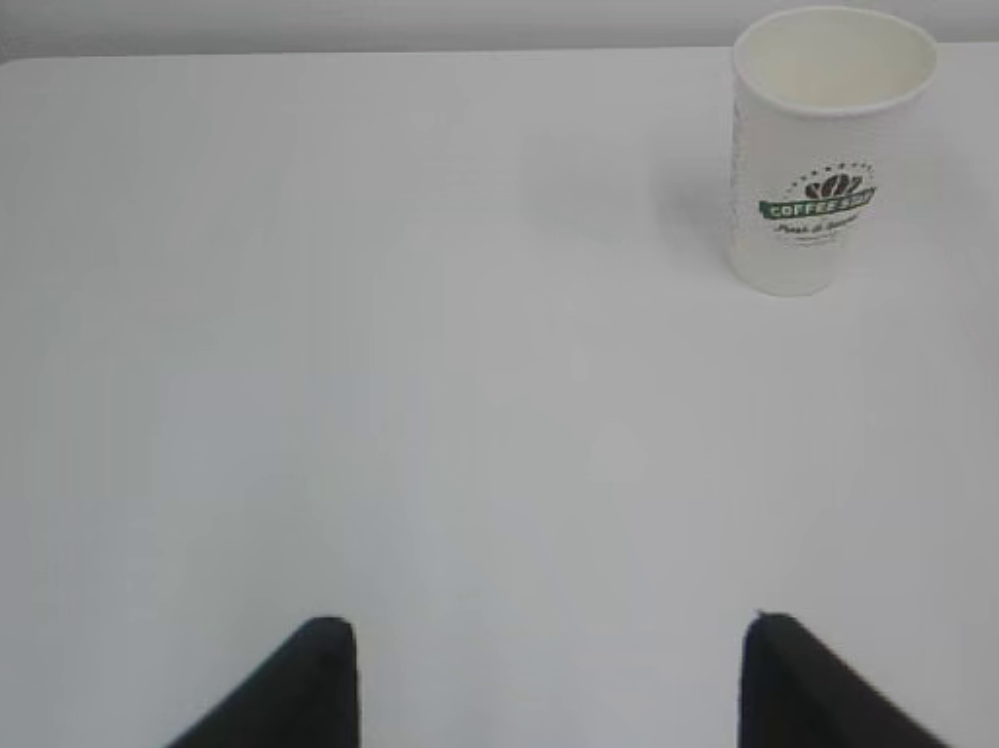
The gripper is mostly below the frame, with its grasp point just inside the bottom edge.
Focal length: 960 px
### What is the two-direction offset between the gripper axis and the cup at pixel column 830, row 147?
12.4 centimetres to the right; 4.3 centimetres up

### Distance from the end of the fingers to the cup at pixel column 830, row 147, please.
35.8 centimetres

